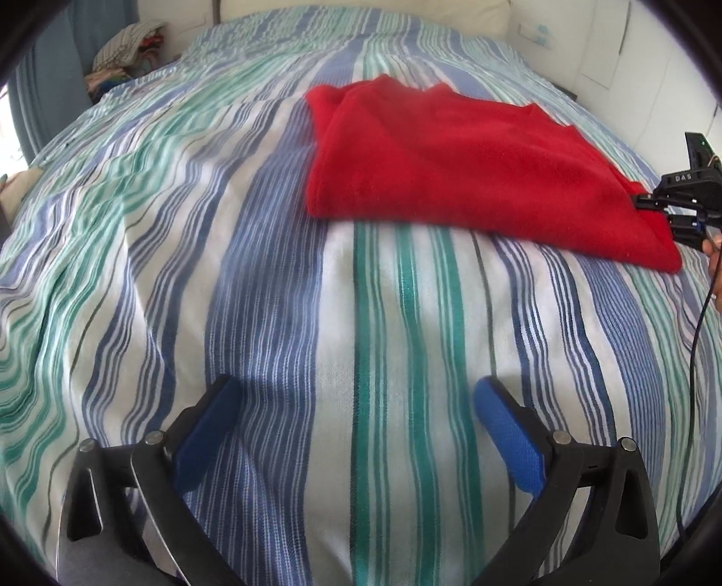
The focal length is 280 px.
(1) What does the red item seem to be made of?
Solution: It seems to be made of soft fabric, like fleece.
(2) between the point at (x=307, y=158) and the point at (x=235, y=450) which is further from camera
Solution: the point at (x=307, y=158)
(3) Which one is deeper in the image, the point at (x=354, y=311) or the point at (x=333, y=526)?
Solution: the point at (x=354, y=311)
(4) From the camera's point of view, is the point at (x=149, y=425) or the red knit garment seen at (x=451, y=162) farther away?
Solution: the red knit garment seen at (x=451, y=162)
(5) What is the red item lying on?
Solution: The red item is lying on a striped bedspread.
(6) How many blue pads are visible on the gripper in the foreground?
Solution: Two blue pads.
(7) how much behind the point at (x=395, y=496) is the striped bedspread seen at (x=270, y=316)
Solution: 3.5 centimeters
